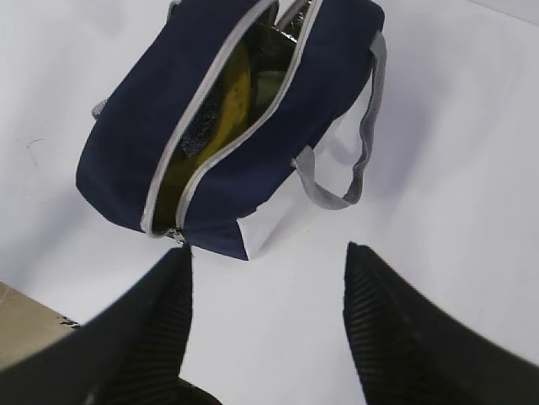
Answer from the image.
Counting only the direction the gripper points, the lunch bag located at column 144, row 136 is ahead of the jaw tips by 7 in.
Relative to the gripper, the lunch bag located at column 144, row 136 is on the left.
